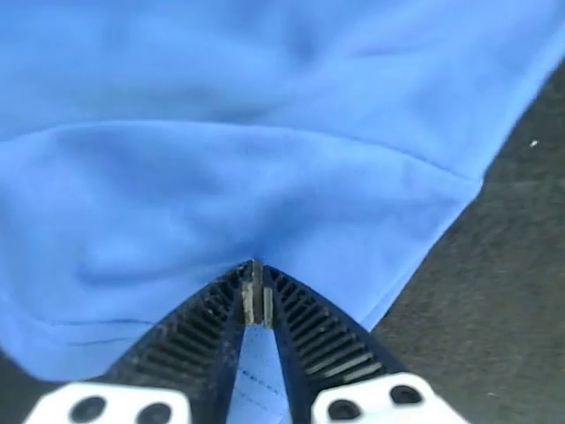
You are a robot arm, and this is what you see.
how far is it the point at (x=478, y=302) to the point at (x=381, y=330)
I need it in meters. 0.031 meters
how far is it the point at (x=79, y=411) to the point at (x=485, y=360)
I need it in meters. 0.120 meters
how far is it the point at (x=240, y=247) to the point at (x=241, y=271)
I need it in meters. 0.009 meters
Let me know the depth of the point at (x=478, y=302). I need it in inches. 4.9 inches
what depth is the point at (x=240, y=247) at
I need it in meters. 0.126 meters
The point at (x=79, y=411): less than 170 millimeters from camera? yes
